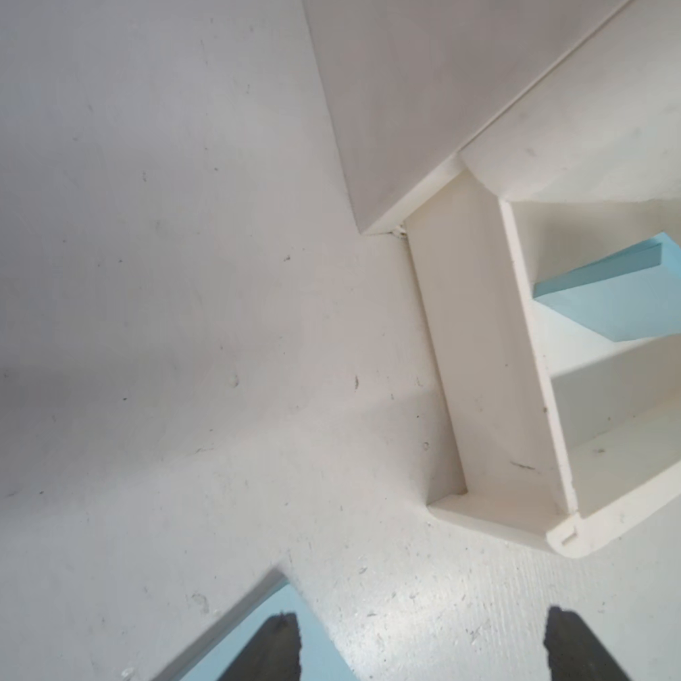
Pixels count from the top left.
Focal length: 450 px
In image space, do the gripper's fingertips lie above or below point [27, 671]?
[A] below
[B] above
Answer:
[B]
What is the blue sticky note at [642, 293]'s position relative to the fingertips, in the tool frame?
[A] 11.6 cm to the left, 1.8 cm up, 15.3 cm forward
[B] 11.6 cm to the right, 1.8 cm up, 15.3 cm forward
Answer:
[B]
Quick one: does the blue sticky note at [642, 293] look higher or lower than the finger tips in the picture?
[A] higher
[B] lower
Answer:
[A]
